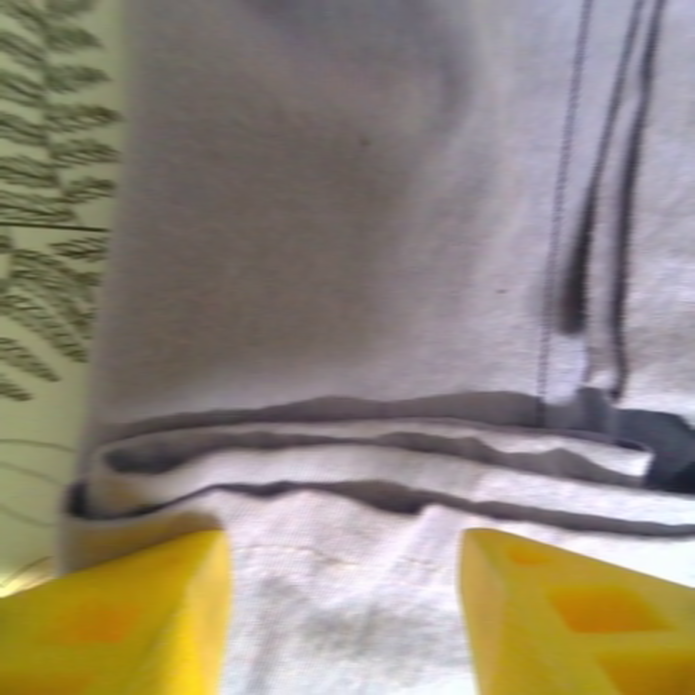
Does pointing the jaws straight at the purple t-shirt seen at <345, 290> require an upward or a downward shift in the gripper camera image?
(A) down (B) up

(B)

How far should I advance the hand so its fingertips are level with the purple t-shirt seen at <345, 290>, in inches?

0.6 inches

